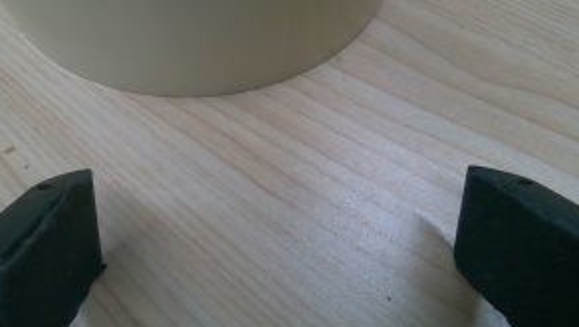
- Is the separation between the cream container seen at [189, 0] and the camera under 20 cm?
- Yes
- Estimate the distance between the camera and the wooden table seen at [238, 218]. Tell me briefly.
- It's roughly 10.3 cm from the lens.
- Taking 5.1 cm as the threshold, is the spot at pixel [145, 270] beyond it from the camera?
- Yes
